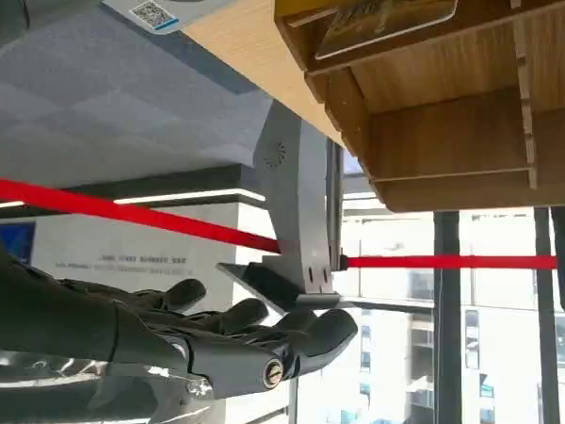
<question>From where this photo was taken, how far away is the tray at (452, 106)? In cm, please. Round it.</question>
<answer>28</answer>
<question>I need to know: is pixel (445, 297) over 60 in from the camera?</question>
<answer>Yes</answer>
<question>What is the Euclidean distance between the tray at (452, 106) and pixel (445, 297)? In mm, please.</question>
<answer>3352</answer>
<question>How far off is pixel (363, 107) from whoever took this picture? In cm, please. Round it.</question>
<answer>30</answer>
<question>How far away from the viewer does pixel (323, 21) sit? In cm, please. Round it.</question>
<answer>23</answer>
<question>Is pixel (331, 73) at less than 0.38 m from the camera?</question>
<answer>Yes</answer>
